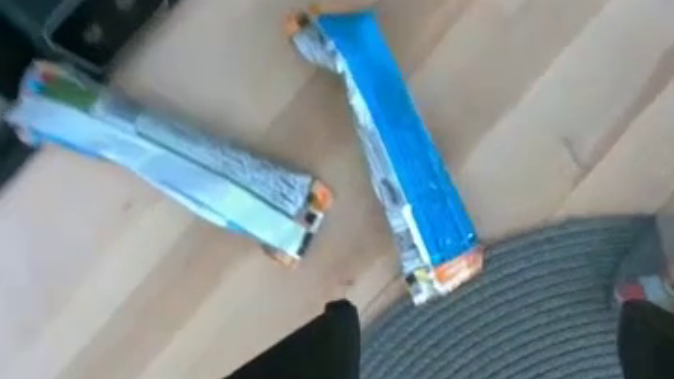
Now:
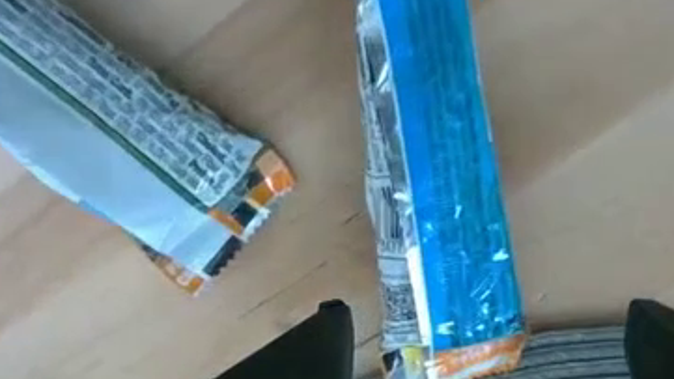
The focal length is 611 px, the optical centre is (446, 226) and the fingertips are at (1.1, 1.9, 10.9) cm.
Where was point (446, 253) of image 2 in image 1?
[425, 209]
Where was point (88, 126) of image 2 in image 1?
[227, 183]
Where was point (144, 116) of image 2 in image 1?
[252, 173]
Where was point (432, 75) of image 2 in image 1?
[395, 120]
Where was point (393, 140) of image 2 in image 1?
[381, 157]
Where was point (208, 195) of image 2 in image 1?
[291, 209]
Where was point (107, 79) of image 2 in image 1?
[229, 158]
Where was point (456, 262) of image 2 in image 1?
[431, 213]
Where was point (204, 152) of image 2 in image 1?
[284, 186]
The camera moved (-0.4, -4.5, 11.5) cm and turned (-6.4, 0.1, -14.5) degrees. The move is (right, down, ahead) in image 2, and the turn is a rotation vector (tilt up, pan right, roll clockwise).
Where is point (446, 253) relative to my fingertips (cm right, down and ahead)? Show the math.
Same point in image 1: (425, 209)
Lens distortion: small
Without the rotation = (425, 209) rotated by (6.4, -0.1, 14.5) degrees = (437, 136)
Parallax in y = 136 − 253 = -117 px
Pixels from centre = 136 − 226 = -90 px
Depth = (focal length × move down − pixels from centre × move ahead) ÷ parallax = (611 × (-4.5) − (-90) × 11.5) ÷ (-117) = (-2749.5 − (-1035)) ÷ (-117) = -1714.5 ÷ (-117) = 14.7 cm
Right of the camera = (x − centre x) × depth ÷ focal length = (446 − 446) × 14.7 ÷ 611 = 0.0 cm
Down from the camera = (y − centre y) × depth ÷ focal length = (253 − 226) × 14.7 ÷ 611 = 0.6 cm
From the fingertips = (right, down, depth) − fingertips = (0.0, 0.6, 14.7) − (1.1, 1.9, 10.9) = (-1.1, -1.3, 3.8) cm
Would the fingertips close on that exact spot? no
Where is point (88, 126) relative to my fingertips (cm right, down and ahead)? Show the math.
Same point in image 1: (227, 183)
Lens distortion: small
Without the rotation = (227, 183) rotated by (6.4, -0.1, 14.5) degrees = (248, 59)
Parallax in x = 248 − 88 = 160 px
Pixels from centre = 248 − 446 = -198 px
Depth = (focal length × move right − pixels from centre × move ahead) ÷ parallax = (611 × (-0.4) − (-198) × 11.5) ÷ 160 = (-244.4 − (-2277)) ÷ 160 = 2032.6 ÷ 160 = 12.7 cm
Right of the camera = (x − centre x) × depth ÷ focal length = (88 − 446) × 12.7 ÷ 611 = -7.4 cm
Down from the camera = (y − centre y) × depth ÷ focal length = (126 − 226) × 12.7 ÷ 611 = -2.1 cm
From the fingertips = (right, down, depth) − fingertips = (-7.4, -2.1, 12.7) − (1.1, 1.9, 10.9) = (-8.5, -4.0, 1.8) cm
Would the fingertips close on that exact spot? no
